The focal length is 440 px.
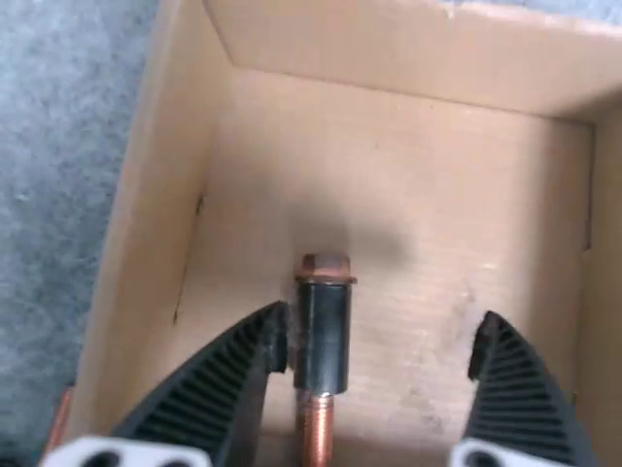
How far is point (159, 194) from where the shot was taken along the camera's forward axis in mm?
123

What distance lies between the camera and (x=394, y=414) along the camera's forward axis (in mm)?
152

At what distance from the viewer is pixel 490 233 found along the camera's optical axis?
159mm

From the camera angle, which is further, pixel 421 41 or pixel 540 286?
pixel 540 286

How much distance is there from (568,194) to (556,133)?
23 millimetres

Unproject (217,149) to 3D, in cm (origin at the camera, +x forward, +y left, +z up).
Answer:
(16.1, 3.9, 3.1)

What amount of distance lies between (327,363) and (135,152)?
3.22 inches

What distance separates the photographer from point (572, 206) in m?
0.160

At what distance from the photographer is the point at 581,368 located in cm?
15.4

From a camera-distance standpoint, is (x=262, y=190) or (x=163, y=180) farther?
(x=262, y=190)

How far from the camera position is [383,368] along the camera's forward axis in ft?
0.502

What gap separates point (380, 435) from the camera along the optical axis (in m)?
0.151

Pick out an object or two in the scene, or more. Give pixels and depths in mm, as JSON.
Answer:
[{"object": "cardboard box", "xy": [262, 174], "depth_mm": 160}]

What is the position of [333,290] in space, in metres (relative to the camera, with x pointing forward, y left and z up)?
(0.138, -0.004, -0.018)

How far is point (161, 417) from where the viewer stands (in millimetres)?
81

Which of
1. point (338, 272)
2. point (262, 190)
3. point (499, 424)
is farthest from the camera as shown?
point (262, 190)

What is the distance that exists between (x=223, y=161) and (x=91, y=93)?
0.183ft

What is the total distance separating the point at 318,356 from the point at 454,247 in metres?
0.063
